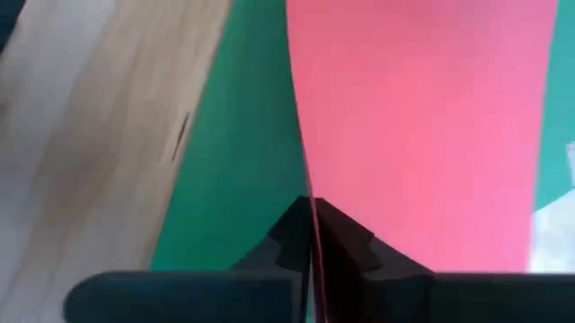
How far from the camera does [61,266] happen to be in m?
0.094

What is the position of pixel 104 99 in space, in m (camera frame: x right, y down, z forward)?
(-0.065, -0.022, 0.103)

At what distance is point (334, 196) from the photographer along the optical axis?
0.450 feet

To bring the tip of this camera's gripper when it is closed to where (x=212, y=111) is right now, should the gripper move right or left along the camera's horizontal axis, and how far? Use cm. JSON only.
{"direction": "left", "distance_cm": 4.1}

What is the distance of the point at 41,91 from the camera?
9.5cm

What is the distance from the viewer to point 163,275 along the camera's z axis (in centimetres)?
3.4

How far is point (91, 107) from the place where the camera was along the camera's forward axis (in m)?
0.101

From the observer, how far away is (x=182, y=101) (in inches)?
4.48

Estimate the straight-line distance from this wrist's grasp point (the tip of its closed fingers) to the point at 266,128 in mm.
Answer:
42

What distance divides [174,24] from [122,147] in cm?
5.3

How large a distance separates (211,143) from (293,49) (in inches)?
2.28

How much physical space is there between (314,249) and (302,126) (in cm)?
6.2

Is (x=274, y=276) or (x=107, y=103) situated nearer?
(x=274, y=276)

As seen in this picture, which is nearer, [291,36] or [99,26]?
[99,26]

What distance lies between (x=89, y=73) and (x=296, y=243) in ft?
0.308

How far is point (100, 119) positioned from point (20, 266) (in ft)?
0.170

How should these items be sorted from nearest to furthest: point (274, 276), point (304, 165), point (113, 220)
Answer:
point (274, 276), point (113, 220), point (304, 165)

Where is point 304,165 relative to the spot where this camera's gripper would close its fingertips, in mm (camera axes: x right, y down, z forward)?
(-3, -17, 24)

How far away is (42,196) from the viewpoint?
9.3 cm

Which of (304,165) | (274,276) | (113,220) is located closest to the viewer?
(274,276)

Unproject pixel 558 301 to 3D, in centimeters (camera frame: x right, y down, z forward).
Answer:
(3.3, 1.7, 3.5)

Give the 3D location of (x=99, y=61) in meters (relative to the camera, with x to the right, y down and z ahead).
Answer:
(-0.067, -0.036, 0.103)

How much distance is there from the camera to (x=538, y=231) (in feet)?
0.690

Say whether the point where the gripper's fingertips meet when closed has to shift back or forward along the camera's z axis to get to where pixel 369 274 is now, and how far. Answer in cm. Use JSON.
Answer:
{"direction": "back", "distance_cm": 5.4}

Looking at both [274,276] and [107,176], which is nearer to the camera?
[274,276]

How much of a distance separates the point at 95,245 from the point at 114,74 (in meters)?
0.060

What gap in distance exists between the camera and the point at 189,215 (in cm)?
11.1
